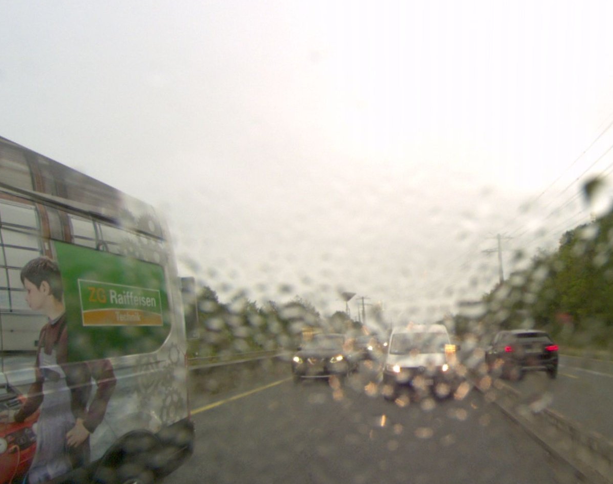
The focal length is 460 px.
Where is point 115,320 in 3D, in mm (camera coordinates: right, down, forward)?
(-1280, 585, 3579)

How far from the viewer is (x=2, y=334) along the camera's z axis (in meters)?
2.69

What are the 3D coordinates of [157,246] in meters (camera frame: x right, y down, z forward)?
(-1.20, 0.09, 4.42)

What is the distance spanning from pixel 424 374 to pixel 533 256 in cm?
6667

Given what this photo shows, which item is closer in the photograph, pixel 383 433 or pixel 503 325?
pixel 383 433

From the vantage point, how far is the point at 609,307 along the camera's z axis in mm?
27234

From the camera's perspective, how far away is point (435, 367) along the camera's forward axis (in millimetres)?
10258

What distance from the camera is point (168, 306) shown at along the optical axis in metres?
4.28

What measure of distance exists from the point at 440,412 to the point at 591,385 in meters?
5.77

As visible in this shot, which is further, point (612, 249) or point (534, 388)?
point (612, 249)

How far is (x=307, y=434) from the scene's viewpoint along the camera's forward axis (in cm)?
769

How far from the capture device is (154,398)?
3.84 meters

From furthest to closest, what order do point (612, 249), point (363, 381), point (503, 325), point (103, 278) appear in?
point (503, 325) > point (612, 249) > point (363, 381) > point (103, 278)

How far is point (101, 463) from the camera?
10.3 feet

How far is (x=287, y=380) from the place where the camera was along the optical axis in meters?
17.8

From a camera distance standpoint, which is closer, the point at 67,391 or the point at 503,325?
the point at 67,391

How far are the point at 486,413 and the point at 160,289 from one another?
7015mm

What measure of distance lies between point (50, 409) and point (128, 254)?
1.37 meters

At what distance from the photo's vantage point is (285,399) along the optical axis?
12254mm

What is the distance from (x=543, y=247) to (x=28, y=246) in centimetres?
7551

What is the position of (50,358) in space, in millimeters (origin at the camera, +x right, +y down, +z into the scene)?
(-1401, 692, 2944)

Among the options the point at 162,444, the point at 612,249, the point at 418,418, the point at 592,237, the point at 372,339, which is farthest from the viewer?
the point at 592,237

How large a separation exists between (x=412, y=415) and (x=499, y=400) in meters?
1.80
